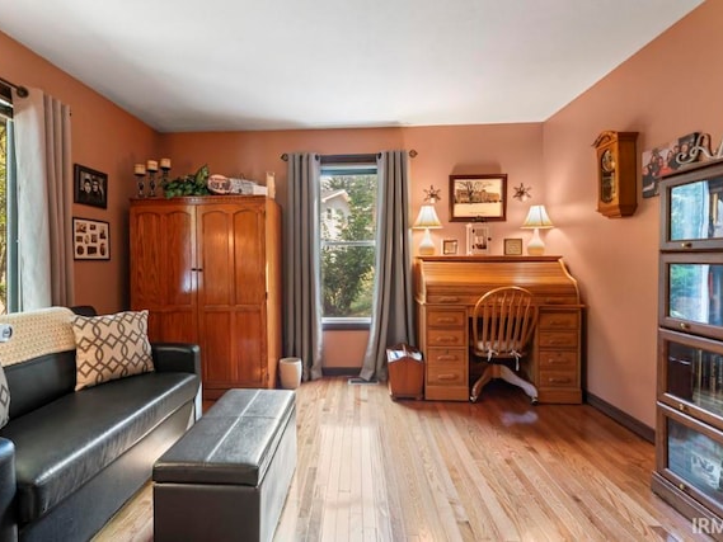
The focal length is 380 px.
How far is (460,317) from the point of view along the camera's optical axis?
10.5 feet

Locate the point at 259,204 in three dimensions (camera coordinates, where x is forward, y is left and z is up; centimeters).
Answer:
(322, 86, 56)

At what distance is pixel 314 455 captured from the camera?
90.9 inches

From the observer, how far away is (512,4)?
6.69 feet

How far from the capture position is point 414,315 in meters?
3.83

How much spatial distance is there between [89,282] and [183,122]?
5.68 ft

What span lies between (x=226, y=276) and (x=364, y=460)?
1.85 metres

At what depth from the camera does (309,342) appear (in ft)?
12.4

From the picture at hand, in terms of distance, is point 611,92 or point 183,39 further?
point 611,92

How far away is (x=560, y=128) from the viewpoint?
11.5 feet

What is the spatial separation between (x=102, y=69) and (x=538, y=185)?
12.5ft

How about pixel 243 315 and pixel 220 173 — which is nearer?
pixel 243 315

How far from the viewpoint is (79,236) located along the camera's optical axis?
2.78m

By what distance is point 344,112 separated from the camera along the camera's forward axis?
3454 millimetres

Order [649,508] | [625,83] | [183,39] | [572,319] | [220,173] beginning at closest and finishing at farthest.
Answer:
[649,508] → [183,39] → [625,83] → [572,319] → [220,173]

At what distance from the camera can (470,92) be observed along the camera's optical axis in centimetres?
310

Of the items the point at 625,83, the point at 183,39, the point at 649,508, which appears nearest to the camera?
the point at 649,508

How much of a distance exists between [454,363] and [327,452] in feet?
4.43

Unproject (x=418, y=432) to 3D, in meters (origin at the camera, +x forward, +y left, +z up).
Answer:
(2.64, -0.39, -1.10)

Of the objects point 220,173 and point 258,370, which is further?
point 220,173

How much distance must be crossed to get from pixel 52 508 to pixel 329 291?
289 centimetres

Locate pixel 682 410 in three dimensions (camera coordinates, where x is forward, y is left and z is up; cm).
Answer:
(183, -148, -65)

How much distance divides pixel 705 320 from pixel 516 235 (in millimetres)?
2180
